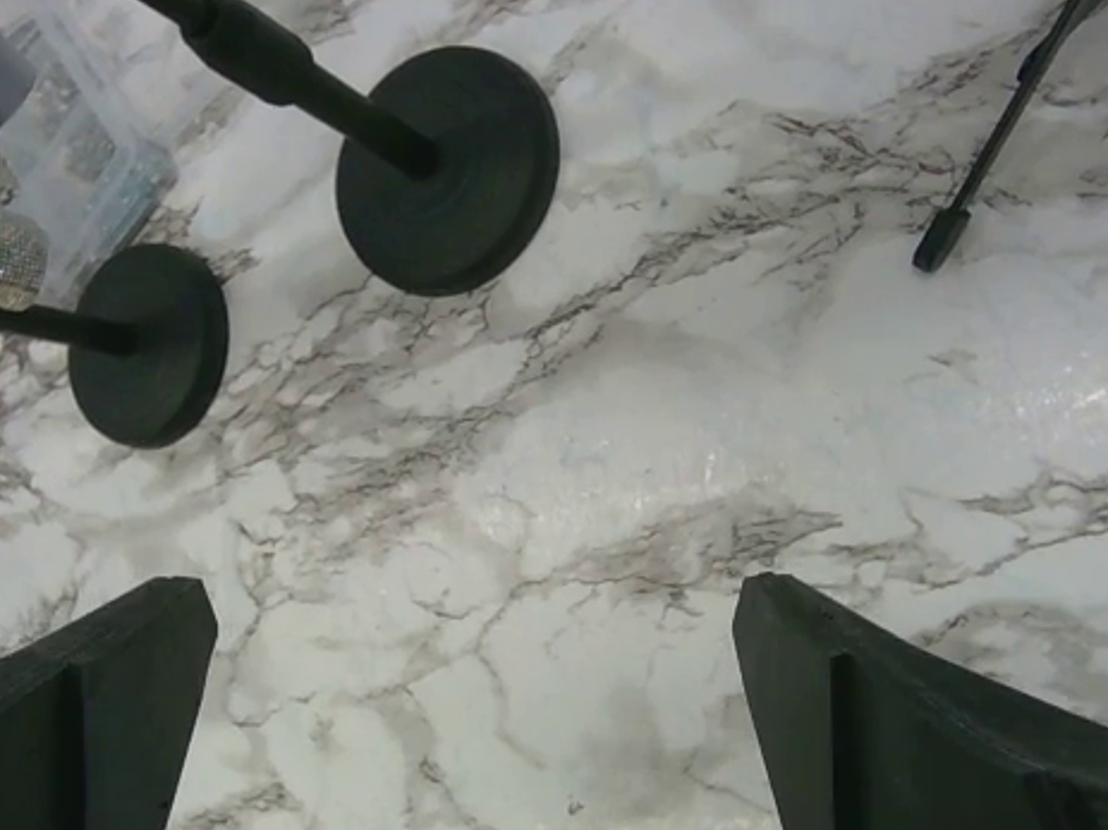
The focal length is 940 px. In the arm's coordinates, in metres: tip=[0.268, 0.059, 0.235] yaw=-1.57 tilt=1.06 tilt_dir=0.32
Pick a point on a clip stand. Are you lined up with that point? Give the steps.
Clip stand: pixel (451, 154)
Spot straight below the gripper: (792, 578)
Error right in the picture: about -0.130 m
Error up in the picture: about 0.181 m
Picture right, in the arm's axes = (cos(yaw), sin(yaw)) = (cos(-1.57), sin(-1.57)) = (0.001, -1.000)
Picture up, in the arm's axes = (-sin(yaw), cos(yaw)) = (1.000, 0.001)
Move = error right * picture right + error up * picture up = -0.130 * (0.001, -1.000) + 0.181 * (1.000, 0.001) = (0.181, 0.130) m
New position = tip + move = (0.268, 0.059) + (0.181, 0.130) = (0.449, 0.189) m
Length of the move = sqrt(0.181^2 + 0.130^2) = 0.223 m
Lined up (within 0.02 m)? 0.223 >= 0.02, so no
